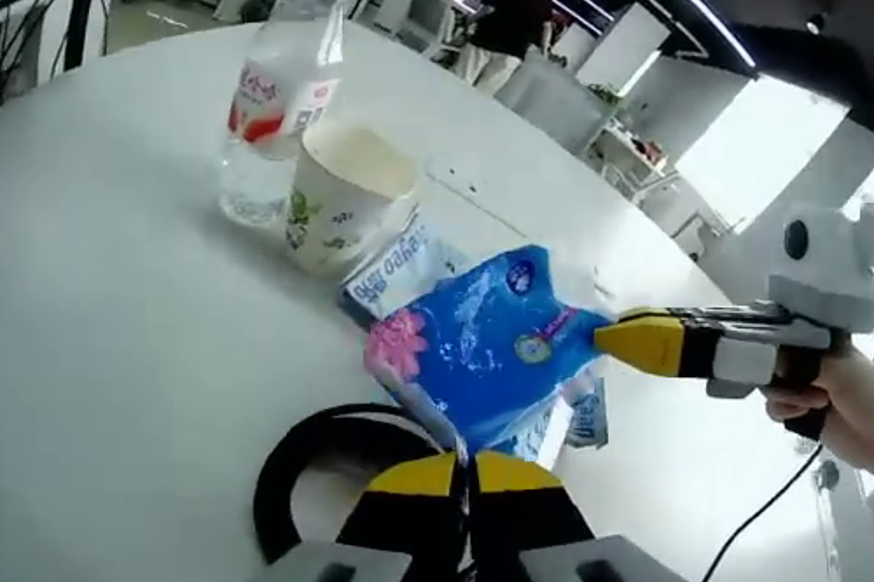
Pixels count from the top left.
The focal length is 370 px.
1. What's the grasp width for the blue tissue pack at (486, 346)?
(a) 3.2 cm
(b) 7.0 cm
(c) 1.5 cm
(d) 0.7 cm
(b) 7.0 cm
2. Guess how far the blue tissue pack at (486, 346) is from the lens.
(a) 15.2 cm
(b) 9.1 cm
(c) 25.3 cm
(a) 15.2 cm
